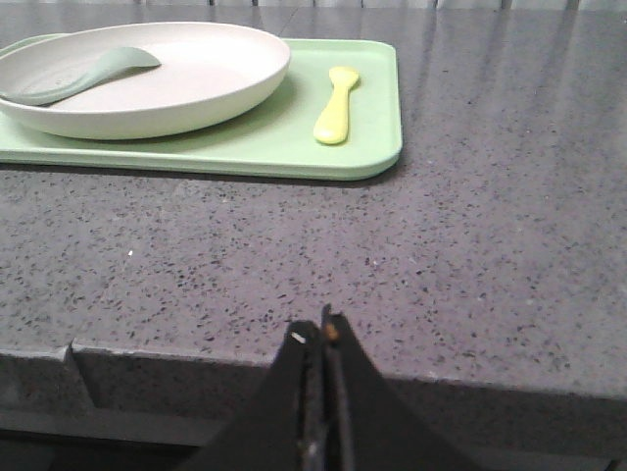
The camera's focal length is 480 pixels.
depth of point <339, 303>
20.0 centimeters
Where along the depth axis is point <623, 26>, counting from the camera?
57.2 centimeters
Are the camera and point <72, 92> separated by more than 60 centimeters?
no
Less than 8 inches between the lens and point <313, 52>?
no
